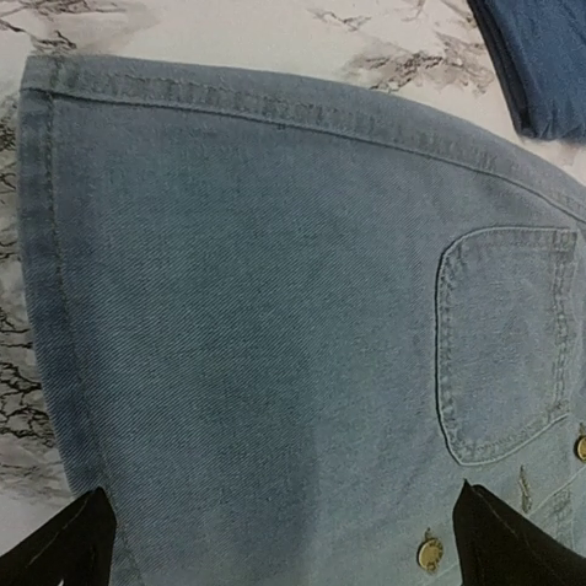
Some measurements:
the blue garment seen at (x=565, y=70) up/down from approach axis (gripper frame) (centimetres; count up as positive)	15
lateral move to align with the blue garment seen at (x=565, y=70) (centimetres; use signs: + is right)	21
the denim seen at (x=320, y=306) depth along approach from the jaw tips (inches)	3
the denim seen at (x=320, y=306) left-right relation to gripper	right
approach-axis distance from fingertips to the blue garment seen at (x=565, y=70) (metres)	0.21
